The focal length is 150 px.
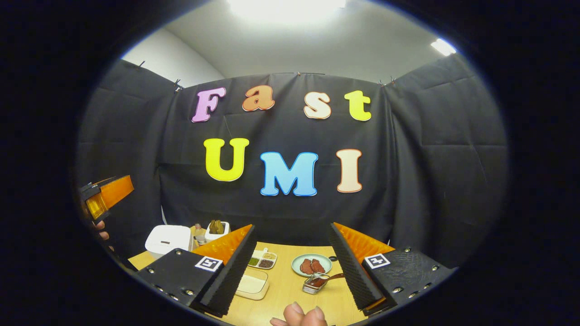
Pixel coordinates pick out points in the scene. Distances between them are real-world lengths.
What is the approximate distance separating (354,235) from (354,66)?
2.959 metres

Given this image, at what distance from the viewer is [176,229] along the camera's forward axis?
52.0cm

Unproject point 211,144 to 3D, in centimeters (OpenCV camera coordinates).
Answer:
(-53.0, -16.1, 86.9)

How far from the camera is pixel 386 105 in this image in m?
0.845

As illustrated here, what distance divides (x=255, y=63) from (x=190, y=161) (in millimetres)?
2431

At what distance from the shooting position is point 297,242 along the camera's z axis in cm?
85.5

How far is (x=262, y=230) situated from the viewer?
0.861m

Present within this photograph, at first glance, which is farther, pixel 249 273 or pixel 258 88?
pixel 258 88

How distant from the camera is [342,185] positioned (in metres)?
0.868

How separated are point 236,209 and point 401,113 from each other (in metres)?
1.298

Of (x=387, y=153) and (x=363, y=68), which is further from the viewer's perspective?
(x=363, y=68)

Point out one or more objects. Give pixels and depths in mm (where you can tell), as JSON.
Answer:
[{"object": "boxy white rice cooker", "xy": [168, 238]}, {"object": "table", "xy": [290, 289]}, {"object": "wire chopstick holder", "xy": [312, 289]}, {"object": "wooden spoon", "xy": [329, 278]}, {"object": "round plate", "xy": [297, 265], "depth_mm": 557}]

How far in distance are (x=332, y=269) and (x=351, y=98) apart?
1.209 meters

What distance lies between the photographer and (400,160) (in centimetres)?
72.4

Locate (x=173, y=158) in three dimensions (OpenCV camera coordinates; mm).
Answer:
(-911, -68, 865)

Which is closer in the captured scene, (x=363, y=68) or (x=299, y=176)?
(x=299, y=176)

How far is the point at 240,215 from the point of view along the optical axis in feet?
2.812

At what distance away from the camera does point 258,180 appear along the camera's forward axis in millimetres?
875
